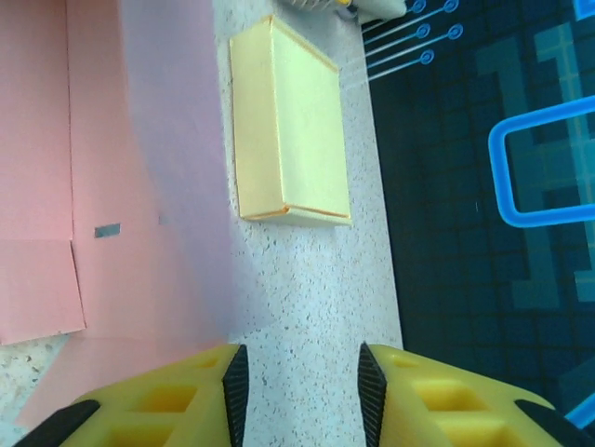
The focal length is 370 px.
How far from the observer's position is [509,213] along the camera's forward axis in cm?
43.6

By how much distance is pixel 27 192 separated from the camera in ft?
0.543

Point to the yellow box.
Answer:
[290,140]

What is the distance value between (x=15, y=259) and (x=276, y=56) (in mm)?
212

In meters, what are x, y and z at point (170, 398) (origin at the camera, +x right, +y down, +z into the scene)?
(-0.025, 0.033, 0.070)

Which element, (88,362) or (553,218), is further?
(553,218)

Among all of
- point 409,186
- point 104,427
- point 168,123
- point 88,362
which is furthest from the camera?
point 409,186

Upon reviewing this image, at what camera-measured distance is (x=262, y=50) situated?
0.272 metres

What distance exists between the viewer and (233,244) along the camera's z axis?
26.9cm

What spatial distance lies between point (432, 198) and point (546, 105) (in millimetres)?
163

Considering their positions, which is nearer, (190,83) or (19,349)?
(19,349)

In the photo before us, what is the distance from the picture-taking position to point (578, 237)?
1.306 feet

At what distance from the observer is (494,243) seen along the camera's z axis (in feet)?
1.459

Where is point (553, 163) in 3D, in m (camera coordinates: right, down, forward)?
(0.290, -0.073, 0.410)

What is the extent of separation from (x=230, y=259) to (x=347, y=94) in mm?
299

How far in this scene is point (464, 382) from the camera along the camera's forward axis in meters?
0.069

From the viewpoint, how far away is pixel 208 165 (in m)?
0.259

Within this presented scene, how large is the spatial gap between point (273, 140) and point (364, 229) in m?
0.226
